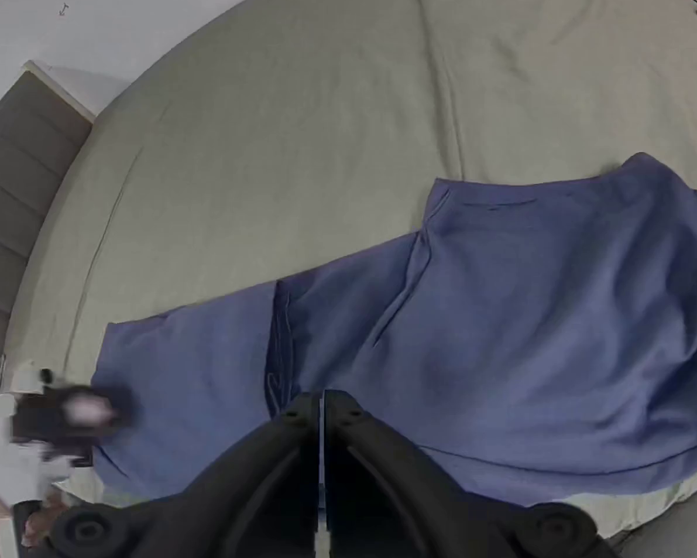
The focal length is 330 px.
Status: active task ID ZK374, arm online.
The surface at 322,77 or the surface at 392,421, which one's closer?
The surface at 392,421
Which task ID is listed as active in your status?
The active task ID is ZK374.
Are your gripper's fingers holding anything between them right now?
No, the fingers look closed together with nothing visible held between them, just over the edge of the blue cloth.
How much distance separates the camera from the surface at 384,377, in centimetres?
About 18.0 cm
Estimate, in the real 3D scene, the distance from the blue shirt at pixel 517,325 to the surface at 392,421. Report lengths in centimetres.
About 8.3 cm
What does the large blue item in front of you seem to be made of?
It seems to be made of soft woven fabric.
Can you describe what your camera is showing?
A wrinkled blue garment or cloth lies spread out on a pale greenish-beige fabric surface that looks like a bed, with black gripper fingers at the bottom and another dark, blurry device at the lower left.
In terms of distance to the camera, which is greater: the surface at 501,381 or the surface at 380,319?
The surface at 380,319
